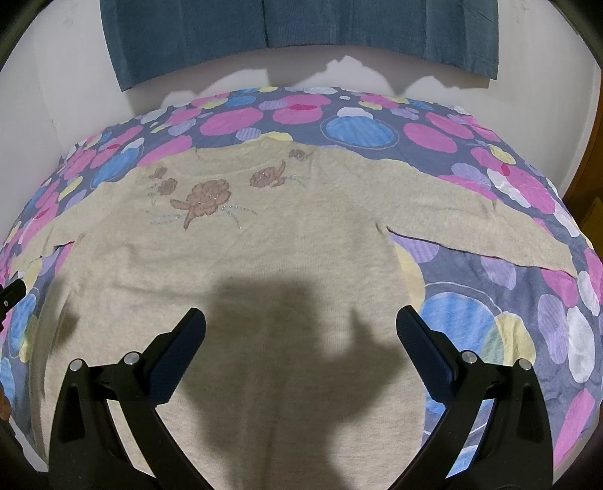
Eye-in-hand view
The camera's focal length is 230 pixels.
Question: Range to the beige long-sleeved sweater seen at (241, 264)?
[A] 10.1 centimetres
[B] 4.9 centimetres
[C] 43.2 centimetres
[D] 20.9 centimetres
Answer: [D]

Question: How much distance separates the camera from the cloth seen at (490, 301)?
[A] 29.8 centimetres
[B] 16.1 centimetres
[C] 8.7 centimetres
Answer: [B]

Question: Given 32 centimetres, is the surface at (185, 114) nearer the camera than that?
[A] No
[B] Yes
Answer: [A]

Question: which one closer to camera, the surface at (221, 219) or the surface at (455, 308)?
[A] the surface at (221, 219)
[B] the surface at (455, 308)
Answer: [B]

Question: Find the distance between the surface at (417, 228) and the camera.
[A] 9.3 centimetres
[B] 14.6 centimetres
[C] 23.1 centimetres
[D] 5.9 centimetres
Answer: [C]

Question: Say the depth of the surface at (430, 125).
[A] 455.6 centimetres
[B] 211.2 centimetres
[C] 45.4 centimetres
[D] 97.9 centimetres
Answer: [C]

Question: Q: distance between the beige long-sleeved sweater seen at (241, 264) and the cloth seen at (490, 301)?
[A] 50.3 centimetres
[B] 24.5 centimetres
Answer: [B]

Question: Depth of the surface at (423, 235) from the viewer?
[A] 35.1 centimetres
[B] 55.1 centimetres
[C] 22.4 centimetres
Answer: [C]

